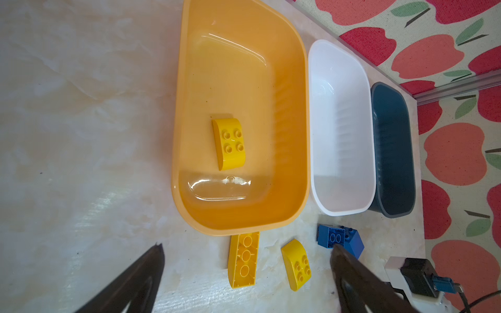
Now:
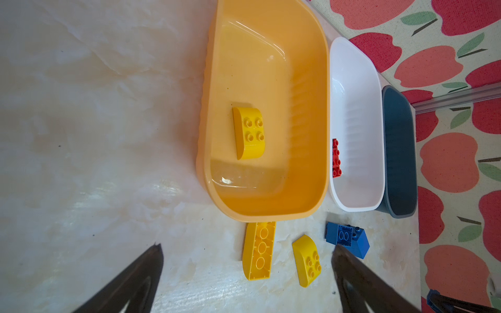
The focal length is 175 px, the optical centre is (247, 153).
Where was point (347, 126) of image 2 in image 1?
[337, 126]
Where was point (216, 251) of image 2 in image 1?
[201, 261]
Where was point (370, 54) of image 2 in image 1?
[363, 49]
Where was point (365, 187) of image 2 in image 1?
[356, 188]
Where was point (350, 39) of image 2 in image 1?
[340, 36]
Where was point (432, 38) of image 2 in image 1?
[427, 28]
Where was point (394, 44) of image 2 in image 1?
[387, 36]
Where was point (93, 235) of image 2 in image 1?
[77, 254]
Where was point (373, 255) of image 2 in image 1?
[371, 254]
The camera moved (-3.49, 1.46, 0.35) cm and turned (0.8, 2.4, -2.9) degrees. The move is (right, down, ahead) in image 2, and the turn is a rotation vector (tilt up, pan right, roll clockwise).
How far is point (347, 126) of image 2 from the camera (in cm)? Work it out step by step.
Match in image 1: (337, 126)
Lens distortion: small
Corrected for the turn = (337, 126) rotated by (-0.8, -2.4, 2.9) degrees = (329, 133)
Parallax in x = 329 - 347 = -18 px
Pixels from centre = 329 - 247 = 82 px
Depth = (focal length * move right - pixels from centre * move ahead) / parallax = (175 * (-3.49) - 82 * 0.35) / (-18) = (-610.75 - 28.7) / (-18) = -639.45 / (-18) = 35.5 cm
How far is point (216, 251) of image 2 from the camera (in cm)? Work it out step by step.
Match in image 1: (201, 261)
Lens distortion: small, but non-square pixels can throw off triangulation
Depth by eye: about 20.6 cm
